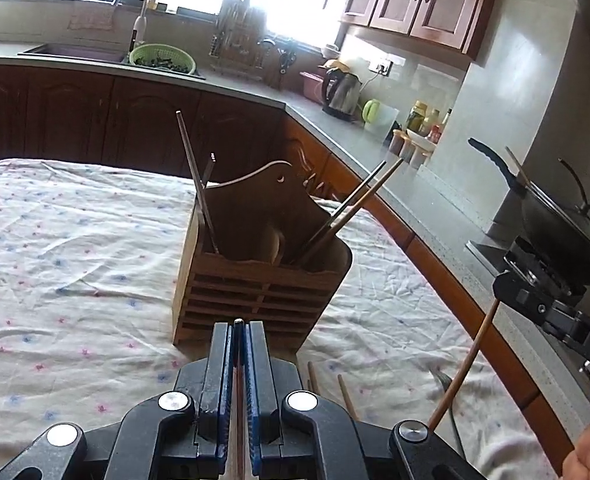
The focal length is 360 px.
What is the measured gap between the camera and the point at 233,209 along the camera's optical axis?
33.3 cm

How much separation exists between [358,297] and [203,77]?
47.33 inches

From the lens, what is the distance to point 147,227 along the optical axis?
1.556 feet

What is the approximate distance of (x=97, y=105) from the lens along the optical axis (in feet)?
3.85

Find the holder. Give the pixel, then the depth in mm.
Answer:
(260,283), 320 mm

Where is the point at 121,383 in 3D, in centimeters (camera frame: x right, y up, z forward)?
(-14.8, -12.8, 27.3)

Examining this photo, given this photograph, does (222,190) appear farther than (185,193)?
No

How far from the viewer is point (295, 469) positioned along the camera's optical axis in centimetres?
6.3

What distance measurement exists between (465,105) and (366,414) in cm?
103.6

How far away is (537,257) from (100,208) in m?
0.94

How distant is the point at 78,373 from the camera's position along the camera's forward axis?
0.26 m

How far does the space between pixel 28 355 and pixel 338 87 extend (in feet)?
5.31

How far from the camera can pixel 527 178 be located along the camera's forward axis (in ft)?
2.56

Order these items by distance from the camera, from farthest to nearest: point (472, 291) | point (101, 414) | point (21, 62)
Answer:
point (21, 62)
point (472, 291)
point (101, 414)

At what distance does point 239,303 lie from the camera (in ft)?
1.07

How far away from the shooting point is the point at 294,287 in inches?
13.07

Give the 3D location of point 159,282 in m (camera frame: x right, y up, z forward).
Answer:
(-0.156, -0.050, 0.397)

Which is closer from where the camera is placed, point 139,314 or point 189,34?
point 139,314
